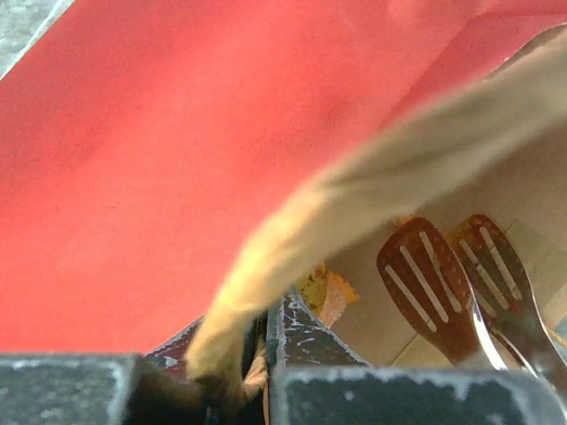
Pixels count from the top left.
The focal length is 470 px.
<question>Give me the range from the camera to the spot at pixel [530, 383]. Report lengths in m.</question>
<answer>0.034</answer>
<question>How much greater is the camera distance to the spot at pixel [9, 44] than to the spot at pixel [486, 421], in m?</question>
<answer>0.345</answer>
<question>Compute the depth of the spot at pixel [329, 360] in camera coordinates. Report lengths in m.</question>
<answer>0.078</answer>
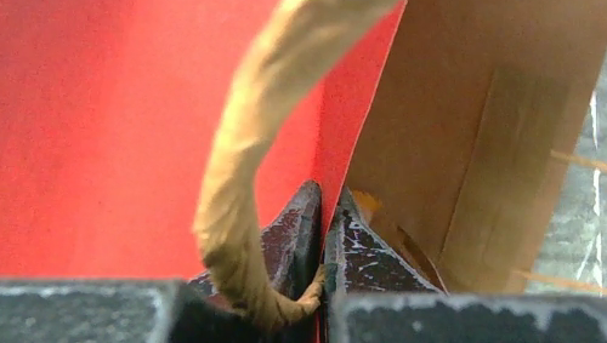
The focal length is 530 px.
<question>Give me the range from the camera to the spot at pixel [46, 244]. Report lengths in m.</question>
<answer>0.276</answer>
<question>Compute the depth of the spot at pixel [508, 51] in camera coordinates. Report lengths in m.</question>
<answer>0.241</answer>
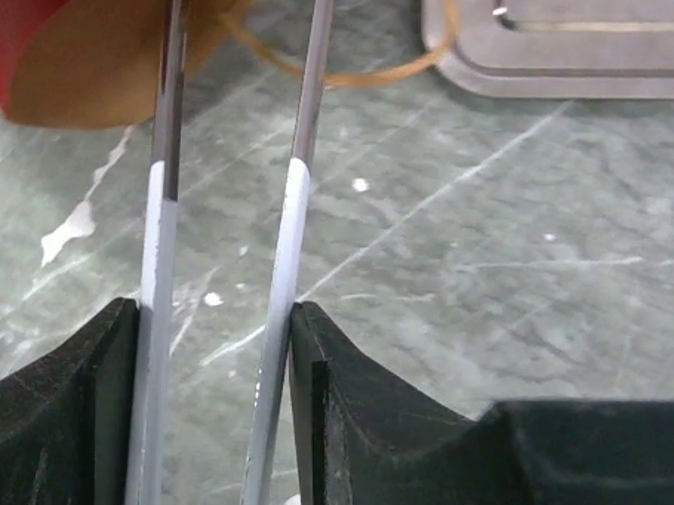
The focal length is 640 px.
<question>Give me the range from the camera to the spot at pixel [363, 191]. Report lengths in m.</question>
<answer>0.333</answer>
<question>Compute the depth of the spot at pixel [326, 445] in camera coordinates. Report lengths in m.</question>
<answer>0.082</answer>
